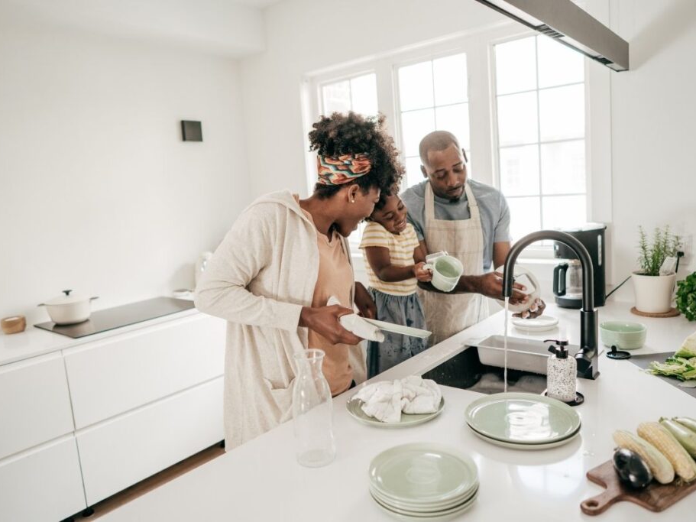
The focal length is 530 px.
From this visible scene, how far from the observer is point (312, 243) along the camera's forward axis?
1.53 metres

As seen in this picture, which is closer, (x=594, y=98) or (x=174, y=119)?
(x=594, y=98)

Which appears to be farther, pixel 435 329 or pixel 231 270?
pixel 435 329

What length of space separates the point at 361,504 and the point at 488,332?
44.9 inches

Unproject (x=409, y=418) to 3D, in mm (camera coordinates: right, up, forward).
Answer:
(146, -375, 1264)

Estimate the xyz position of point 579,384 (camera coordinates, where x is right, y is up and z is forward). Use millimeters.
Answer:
(633, -336, 1441)

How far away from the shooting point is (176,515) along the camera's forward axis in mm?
967

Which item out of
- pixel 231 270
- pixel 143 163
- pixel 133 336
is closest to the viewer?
pixel 231 270

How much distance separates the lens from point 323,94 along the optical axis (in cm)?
373

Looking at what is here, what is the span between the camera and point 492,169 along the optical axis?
9.61 ft

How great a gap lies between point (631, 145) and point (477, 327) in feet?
3.80

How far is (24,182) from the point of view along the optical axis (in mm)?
2925

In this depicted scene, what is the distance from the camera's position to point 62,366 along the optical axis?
248 centimetres

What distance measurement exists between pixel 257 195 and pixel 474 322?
7.69ft

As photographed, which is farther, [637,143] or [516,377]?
[637,143]

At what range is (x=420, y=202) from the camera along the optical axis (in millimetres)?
2251

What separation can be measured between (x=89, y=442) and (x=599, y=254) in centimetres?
255

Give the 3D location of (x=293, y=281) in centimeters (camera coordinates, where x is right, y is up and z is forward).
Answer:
(-16, -6, 153)

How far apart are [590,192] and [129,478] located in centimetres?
272

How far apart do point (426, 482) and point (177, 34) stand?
3.19 metres

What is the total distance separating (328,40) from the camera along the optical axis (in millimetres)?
3460

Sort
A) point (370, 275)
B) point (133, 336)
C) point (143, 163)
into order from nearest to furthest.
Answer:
point (370, 275) < point (133, 336) < point (143, 163)

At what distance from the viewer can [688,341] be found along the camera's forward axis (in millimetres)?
1566
